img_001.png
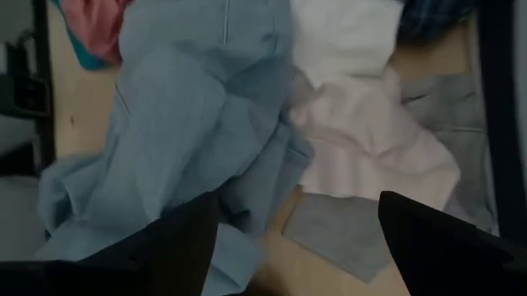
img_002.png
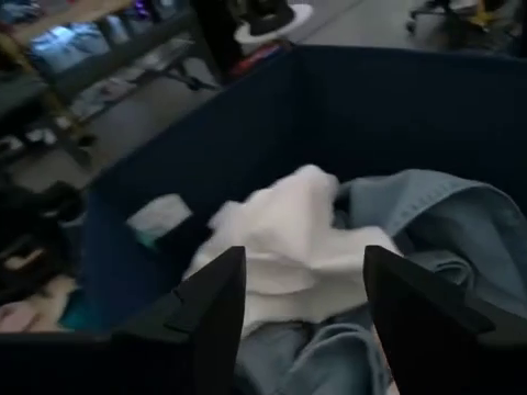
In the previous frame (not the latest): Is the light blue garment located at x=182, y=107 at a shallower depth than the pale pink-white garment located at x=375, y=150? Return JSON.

{"estimate": true}

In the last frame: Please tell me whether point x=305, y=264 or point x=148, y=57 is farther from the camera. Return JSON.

{"estimate": "point x=148, y=57"}

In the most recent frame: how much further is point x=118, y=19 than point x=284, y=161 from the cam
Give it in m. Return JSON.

{"estimate_m": 2.018}

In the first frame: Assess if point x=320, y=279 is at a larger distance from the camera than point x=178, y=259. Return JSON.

{"estimate": true}

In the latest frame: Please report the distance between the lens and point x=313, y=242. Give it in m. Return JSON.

{"estimate_m": 0.251}

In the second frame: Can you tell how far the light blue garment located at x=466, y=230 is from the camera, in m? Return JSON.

{"estimate_m": 0.258}

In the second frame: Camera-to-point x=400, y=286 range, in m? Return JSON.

{"estimate_m": 0.080}

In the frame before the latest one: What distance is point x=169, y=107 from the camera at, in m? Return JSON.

{"estimate_m": 0.239}

